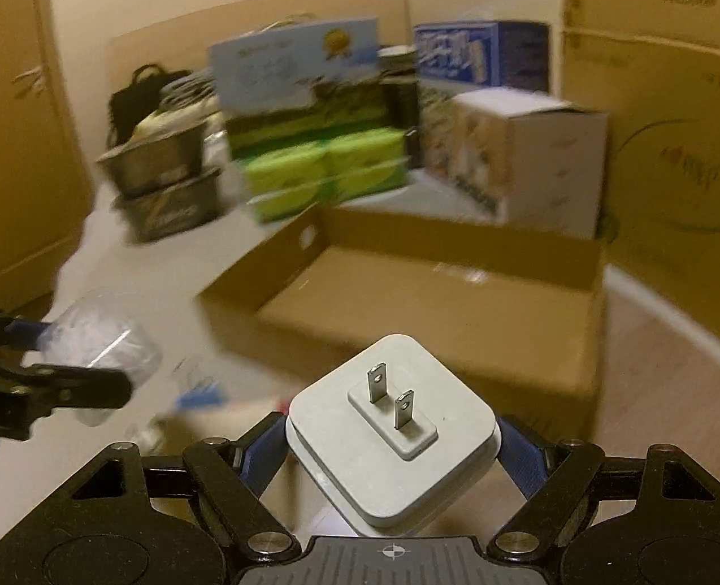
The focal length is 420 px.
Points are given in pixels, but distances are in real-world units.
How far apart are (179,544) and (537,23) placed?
1.917 feet

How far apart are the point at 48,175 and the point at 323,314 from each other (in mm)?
1727

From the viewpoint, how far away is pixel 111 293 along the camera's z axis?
0.54 meters

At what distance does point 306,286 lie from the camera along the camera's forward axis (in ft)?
1.56

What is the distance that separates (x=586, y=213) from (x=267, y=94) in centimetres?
48.8

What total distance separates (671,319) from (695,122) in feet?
0.66

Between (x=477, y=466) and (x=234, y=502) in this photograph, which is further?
(x=477, y=466)

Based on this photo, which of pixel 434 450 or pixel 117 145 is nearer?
pixel 434 450

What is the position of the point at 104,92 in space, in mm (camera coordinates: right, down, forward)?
(-1053, -823, 1356)

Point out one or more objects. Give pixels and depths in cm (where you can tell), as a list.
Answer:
- white two-prong plug adapter (391, 425): 11.1 cm
- blue binder clip (202, 394): 33.0 cm
- floss box (100, 341)

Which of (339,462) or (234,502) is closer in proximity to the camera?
(234,502)

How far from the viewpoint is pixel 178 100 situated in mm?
1118

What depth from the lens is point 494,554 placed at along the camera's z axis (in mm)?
53

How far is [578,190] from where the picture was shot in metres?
0.41

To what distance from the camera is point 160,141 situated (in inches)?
23.07

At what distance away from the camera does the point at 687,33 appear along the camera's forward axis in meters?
0.24

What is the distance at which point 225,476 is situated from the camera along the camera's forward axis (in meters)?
0.08

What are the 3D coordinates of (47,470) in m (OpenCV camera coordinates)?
(-0.296, 0.157, 0.288)
